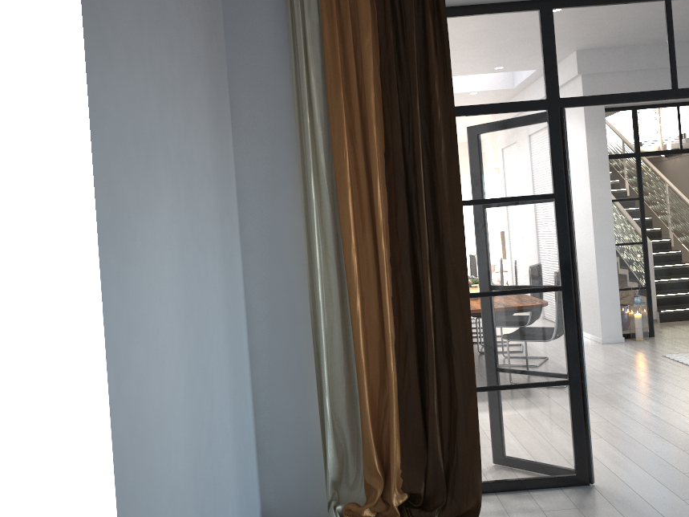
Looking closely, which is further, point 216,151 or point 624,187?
point 624,187

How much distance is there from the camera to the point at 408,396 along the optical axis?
3651 millimetres

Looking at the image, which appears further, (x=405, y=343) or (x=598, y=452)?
(x=598, y=452)

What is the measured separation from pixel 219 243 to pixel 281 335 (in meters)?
0.87

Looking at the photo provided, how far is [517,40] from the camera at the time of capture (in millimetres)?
3922

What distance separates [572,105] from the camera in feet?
12.9

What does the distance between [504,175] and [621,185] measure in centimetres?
499

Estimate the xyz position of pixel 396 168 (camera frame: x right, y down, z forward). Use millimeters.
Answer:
(266, -457, 3622)

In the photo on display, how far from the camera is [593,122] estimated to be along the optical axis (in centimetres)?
811

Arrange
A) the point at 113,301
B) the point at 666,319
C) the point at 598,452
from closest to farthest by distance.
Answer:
the point at 113,301, the point at 598,452, the point at 666,319

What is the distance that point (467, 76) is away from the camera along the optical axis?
3925 mm

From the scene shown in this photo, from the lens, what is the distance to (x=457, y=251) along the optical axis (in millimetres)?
3566

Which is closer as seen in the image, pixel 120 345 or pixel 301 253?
pixel 120 345

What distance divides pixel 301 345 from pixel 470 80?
5.65ft

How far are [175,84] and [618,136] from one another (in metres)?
7.08

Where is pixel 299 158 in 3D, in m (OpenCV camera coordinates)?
(-0.23, -0.52, 3.66)

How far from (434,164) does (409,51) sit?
58 centimetres

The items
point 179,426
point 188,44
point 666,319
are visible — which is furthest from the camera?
point 666,319

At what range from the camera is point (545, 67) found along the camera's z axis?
154 inches

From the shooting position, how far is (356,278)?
3613 mm

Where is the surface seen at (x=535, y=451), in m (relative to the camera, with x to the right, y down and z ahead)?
(1.06, 1.07, 4.01)

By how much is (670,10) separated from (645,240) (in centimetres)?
488

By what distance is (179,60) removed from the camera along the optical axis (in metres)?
2.47
